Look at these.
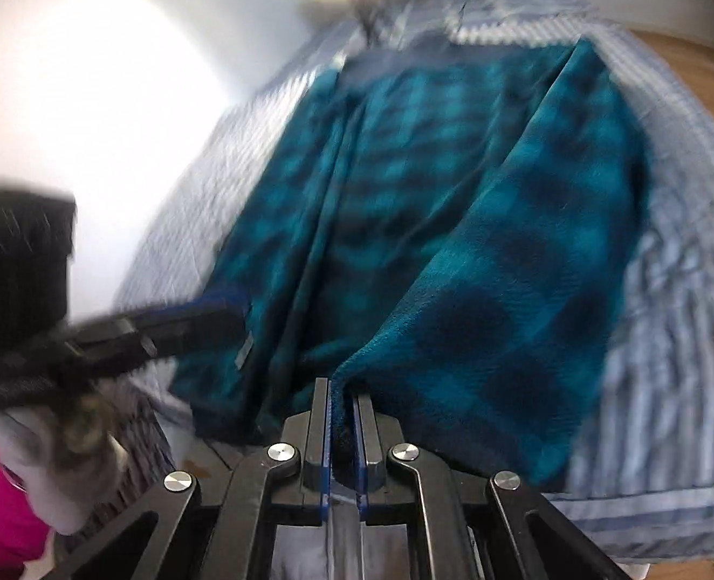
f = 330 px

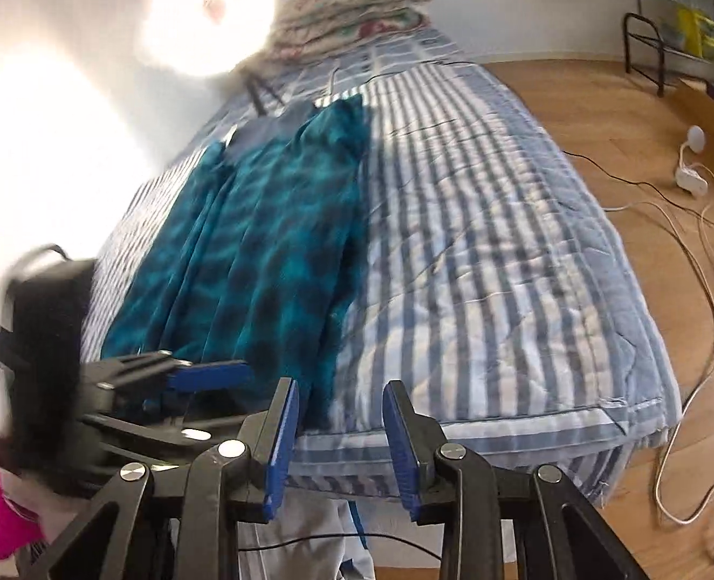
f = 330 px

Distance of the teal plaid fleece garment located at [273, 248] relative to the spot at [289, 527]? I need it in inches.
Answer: 14.0 in
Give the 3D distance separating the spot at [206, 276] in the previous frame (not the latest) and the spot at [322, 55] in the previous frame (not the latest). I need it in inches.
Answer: 30.9 in
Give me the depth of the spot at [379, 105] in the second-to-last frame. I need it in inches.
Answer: 15.8 in
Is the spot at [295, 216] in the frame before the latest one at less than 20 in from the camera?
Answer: yes
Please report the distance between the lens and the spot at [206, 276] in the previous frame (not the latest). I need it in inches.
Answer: 15.7 in
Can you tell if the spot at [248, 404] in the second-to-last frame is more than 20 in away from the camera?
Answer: no
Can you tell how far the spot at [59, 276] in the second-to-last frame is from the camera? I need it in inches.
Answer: 5.9 in
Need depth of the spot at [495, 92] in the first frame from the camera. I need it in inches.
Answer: 12.2 in
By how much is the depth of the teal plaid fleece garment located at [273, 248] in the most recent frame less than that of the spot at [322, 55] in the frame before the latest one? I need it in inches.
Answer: 17.3 in
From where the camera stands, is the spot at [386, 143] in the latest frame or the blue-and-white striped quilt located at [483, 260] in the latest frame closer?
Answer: the blue-and-white striped quilt located at [483, 260] in the latest frame
